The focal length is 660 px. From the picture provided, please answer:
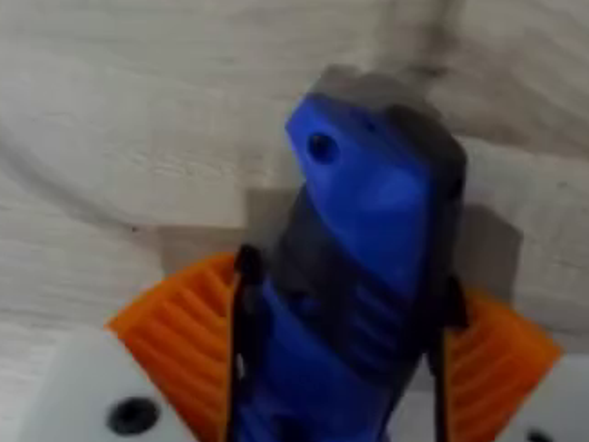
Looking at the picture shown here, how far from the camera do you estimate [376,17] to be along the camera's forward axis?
6.35 inches

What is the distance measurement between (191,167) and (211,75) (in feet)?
0.089

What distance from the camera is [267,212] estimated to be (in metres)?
0.190

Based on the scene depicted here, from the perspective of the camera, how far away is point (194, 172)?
0.610ft

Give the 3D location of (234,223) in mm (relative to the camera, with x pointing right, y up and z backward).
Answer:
(-17, -1, -193)

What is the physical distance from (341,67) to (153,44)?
0.047 metres

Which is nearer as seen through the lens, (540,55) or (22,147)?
(540,55)

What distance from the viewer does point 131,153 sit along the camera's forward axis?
0.184m

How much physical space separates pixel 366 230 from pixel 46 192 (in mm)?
93

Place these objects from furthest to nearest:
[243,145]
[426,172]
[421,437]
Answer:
1. [421,437]
2. [243,145]
3. [426,172]

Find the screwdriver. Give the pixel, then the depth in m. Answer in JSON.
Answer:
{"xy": [357, 205], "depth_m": 0.164}

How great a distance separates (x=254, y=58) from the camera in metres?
0.169

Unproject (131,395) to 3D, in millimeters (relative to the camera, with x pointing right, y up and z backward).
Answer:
(-37, -39, -150)

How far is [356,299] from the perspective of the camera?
170mm

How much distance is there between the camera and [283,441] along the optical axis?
0.185 metres

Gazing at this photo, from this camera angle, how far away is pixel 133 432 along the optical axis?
0.142 metres

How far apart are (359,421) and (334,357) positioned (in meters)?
0.022

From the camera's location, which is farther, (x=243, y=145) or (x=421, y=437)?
(x=421, y=437)
